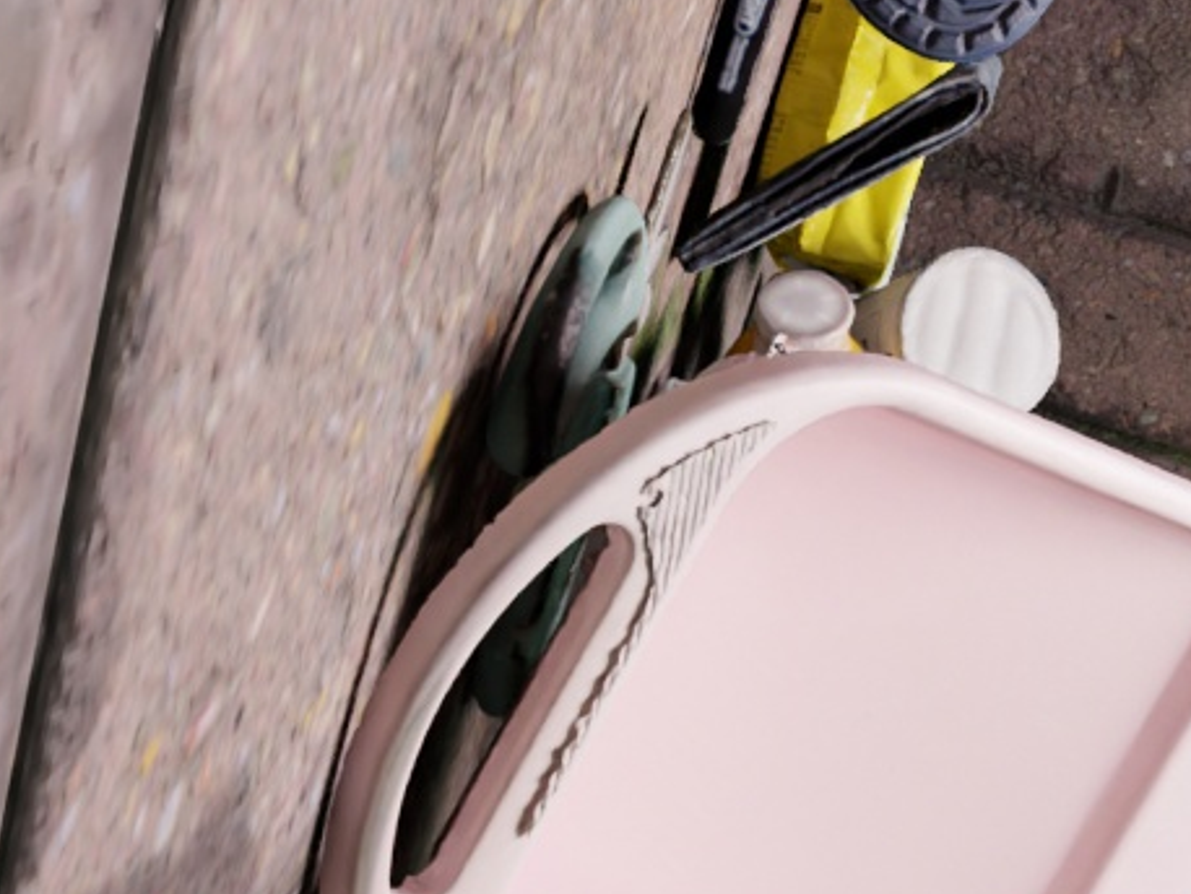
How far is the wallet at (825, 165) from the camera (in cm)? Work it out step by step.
Edges: (679, 264), (1002, 75)
True span across the view ≈ 12.9 cm
Apparent span = sqrt((1002 - 679)^2 + (264 - 75)^2) = 374 px
Focal length ≈ 2390 px
Distance from the camera = focal length * true span / apparent span = 2390 * 12.9 / 374 = 82.4 cm
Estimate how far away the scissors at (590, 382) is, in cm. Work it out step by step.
Edges: (678, 121), (490, 716)
True span across the view ≈ 15.6 cm
Apparent span = sqrt((678 - 490)^2 + (716 - 121)^2) = 624 px
Distance from the camera = focal length * true span / apparent span = 2390 * 15.6 / 624 = 59.8 cm
